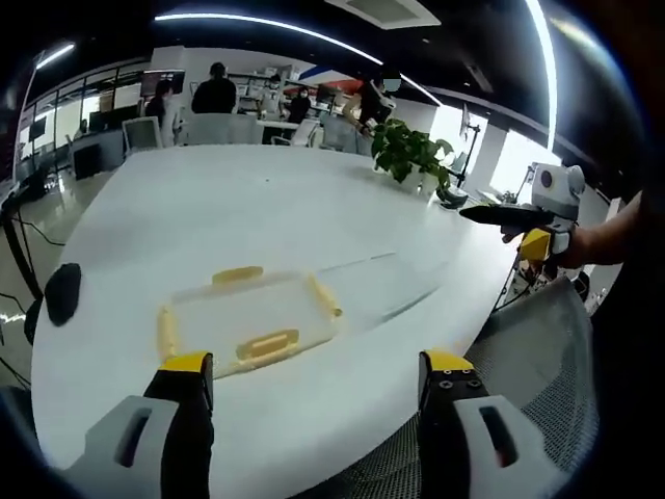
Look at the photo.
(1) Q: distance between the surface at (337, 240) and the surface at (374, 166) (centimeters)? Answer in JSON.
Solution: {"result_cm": 88.4}
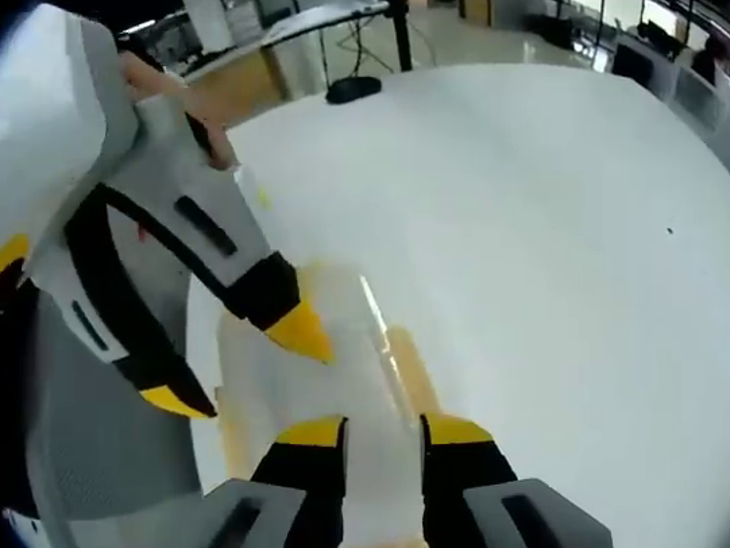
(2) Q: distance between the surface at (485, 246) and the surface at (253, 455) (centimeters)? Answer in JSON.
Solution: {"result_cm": 27.7}
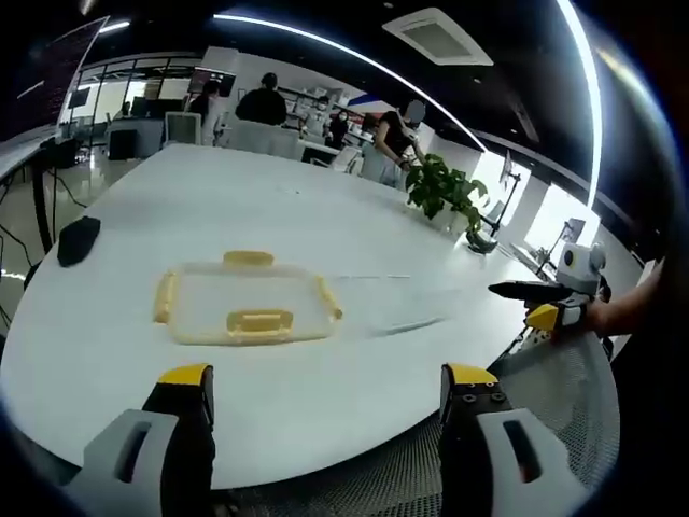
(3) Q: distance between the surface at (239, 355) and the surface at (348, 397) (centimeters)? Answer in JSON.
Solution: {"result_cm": 10.1}
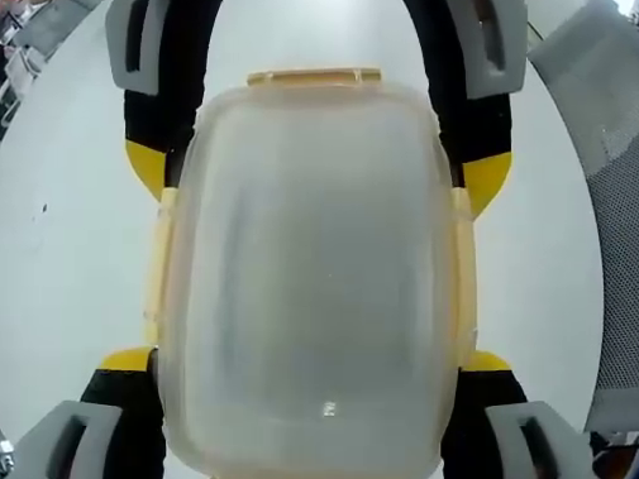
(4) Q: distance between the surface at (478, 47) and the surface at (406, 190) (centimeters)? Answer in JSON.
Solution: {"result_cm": 8.6}
